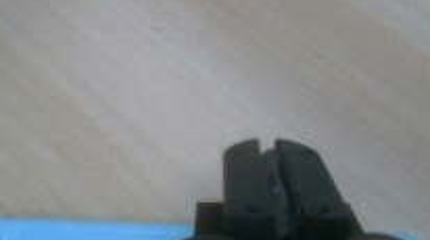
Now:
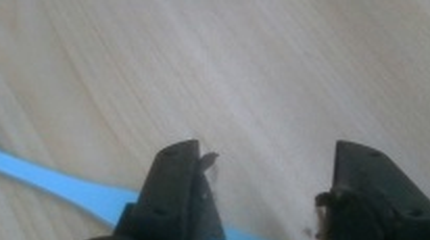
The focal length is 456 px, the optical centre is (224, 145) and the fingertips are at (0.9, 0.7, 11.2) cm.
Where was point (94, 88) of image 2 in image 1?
out of view
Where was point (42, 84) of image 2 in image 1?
out of view
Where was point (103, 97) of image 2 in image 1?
out of view
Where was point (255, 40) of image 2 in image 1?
[94, 27]
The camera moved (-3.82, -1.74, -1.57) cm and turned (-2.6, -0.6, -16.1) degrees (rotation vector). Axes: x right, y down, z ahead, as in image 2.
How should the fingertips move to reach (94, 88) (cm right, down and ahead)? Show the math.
Match in image 1: out of view, so can't triangulate
Estimated depth ≈ 15.2 cm
Right of the camera = (x − centre x) × depth / focal length = (94 − 224) × 15.2 / 456 = -4.3 cm
Down from the camera = (y − centre y) × depth / focal length = (88 − 145) × 15.2 / 456 = -1.9 cm
Offset = (right, down, depth) − fingertips = (-4.3, -1.9, 15.2) − (0.9, 0.7, 11.2) = (-5.2, -2.6, 4.0) cm
Between the fingers? no
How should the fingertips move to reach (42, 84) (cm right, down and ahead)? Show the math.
Match in image 1: out of view, so can't triangulate
Estimated depth ≈ 15.1 cm
Right of the camera = (x − centre x) × depth / focal length = (42 − 224) × 15.1 / 456 = -6.0 cm
Down from the camera = (y − centre y) × depth / focal length = (84 − 145) × 15.1 / 456 = -2.0 cm
Offset = (right, down, depth) − fingertips = (-6.0, -2.0, 15.1) − (0.9, 0.7, 11.2) = (-6.9, -2.7, 3.9) cm
Between the fingers? no
